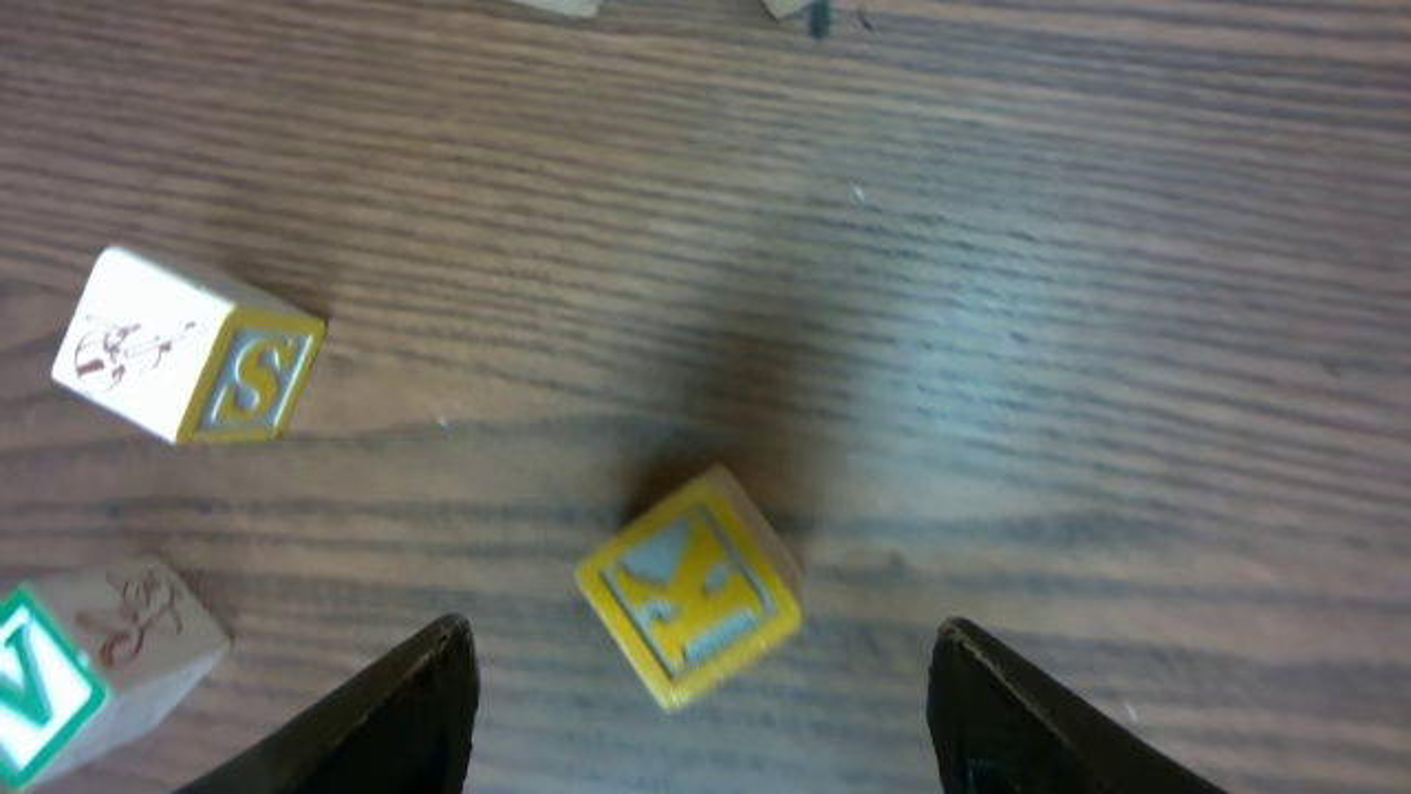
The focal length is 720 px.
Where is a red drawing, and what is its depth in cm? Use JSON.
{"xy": [144, 616], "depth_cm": 15.3}
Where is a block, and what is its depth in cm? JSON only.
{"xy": [188, 351], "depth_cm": 13.5}
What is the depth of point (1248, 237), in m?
0.14
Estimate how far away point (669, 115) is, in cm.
15.4
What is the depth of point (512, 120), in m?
0.16
